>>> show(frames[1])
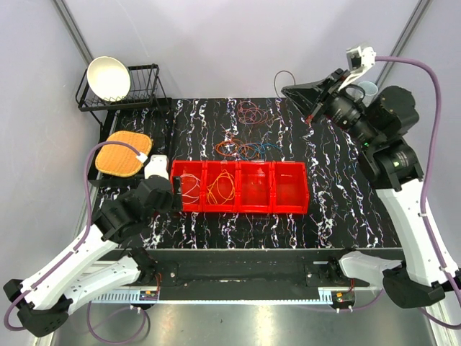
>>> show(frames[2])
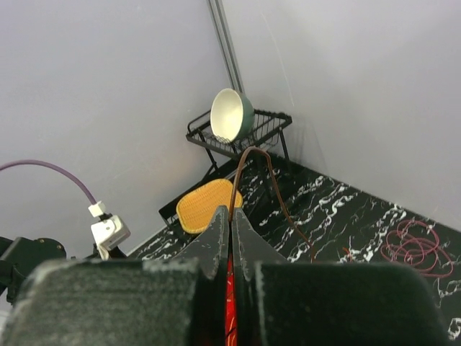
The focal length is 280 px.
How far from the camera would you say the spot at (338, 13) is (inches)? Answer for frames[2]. 22.2 inches.
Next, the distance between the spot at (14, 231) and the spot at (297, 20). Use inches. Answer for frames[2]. 34.3 inches.
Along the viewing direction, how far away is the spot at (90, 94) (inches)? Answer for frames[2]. 28.1 inches.
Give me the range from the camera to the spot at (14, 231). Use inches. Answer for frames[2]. 28.3 inches.
